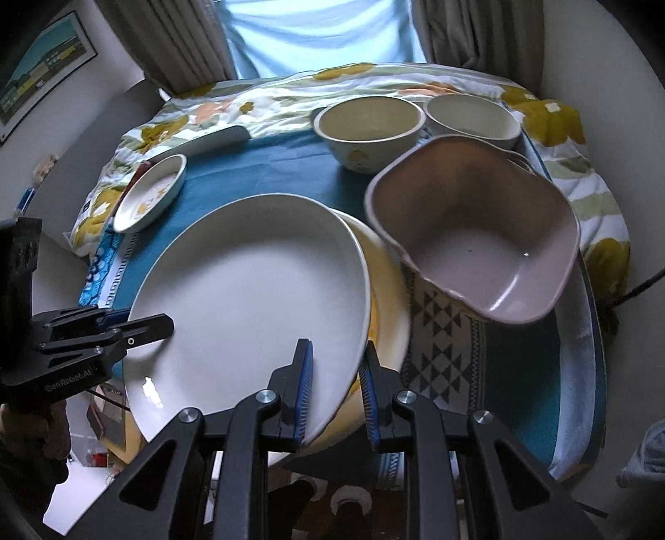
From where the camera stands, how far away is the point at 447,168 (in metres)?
0.178

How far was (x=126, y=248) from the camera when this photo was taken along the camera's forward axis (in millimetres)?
304

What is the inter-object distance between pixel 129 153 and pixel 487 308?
1.243 m

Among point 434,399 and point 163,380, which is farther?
point 434,399

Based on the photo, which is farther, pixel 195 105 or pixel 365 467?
pixel 195 105

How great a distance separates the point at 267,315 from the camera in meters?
0.141

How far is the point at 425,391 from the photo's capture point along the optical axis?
153mm

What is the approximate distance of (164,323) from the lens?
140mm

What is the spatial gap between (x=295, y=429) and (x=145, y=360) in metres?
0.127

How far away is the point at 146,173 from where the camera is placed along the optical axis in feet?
1.163

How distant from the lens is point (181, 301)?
159 mm

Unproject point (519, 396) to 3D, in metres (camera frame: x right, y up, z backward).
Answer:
(0.131, -0.080, -0.132)

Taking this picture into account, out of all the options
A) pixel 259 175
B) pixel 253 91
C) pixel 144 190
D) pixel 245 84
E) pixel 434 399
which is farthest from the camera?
pixel 245 84

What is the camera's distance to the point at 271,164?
0.283 m

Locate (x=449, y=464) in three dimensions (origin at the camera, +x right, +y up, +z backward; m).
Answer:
(0.029, -0.045, -0.047)

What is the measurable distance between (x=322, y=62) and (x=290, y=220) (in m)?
1.300

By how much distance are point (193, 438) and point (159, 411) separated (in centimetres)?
8.4

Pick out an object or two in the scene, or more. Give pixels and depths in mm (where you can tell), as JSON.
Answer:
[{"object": "small flower-pattern dish", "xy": [150, 191], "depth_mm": 354}, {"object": "cream plate", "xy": [391, 324]}, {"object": "pink square bowl", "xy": [478, 233], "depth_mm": 189}, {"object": "white bowl", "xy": [474, 116], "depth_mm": 222}, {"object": "cream bowl", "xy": [370, 129], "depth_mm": 248}, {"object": "large white plate", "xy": [249, 299], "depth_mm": 149}]
